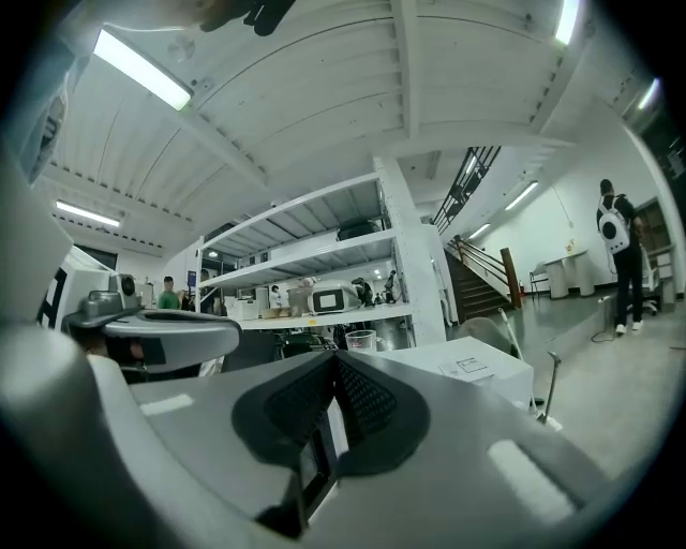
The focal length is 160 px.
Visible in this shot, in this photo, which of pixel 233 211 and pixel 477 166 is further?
pixel 477 166

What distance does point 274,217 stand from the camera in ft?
4.058

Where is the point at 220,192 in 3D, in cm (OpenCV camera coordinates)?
(-178.5, -116.7, 192.2)

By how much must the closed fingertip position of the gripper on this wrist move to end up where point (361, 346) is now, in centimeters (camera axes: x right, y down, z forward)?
(5.6, 12.8, 25.9)

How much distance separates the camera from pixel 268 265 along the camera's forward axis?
107.6cm

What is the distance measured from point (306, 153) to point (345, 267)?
4.826 feet

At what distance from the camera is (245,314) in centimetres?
152.4

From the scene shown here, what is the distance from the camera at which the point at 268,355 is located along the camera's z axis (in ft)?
2.390

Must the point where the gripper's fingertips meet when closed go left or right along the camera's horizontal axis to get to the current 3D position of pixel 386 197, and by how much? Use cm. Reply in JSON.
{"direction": "right", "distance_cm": 27.3}

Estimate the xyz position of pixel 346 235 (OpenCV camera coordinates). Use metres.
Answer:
(0.039, -0.256, 1.126)

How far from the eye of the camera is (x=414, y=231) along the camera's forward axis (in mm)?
1215

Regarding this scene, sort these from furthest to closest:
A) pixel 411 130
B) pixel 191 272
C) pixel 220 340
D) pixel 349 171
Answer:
pixel 191 272, pixel 349 171, pixel 411 130, pixel 220 340

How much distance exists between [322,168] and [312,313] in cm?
163.1

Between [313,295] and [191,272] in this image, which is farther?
[191,272]

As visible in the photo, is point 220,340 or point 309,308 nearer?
point 220,340

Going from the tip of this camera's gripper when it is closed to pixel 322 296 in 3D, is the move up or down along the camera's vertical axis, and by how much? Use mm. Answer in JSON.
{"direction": "down", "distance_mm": 120}

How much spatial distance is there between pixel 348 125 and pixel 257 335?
208.6cm

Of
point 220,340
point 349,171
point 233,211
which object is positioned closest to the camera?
point 220,340

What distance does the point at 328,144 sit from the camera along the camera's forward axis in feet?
5.247

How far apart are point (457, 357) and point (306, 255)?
894mm

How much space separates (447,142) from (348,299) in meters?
1.984

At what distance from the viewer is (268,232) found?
145.6 centimetres

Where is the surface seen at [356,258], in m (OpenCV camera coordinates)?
(0.124, -0.103, 1.318)

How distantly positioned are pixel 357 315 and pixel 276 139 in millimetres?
1947

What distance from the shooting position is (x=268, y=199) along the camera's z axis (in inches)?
79.03

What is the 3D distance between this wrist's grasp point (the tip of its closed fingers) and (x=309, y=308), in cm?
107.0

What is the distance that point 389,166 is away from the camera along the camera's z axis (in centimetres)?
137.3
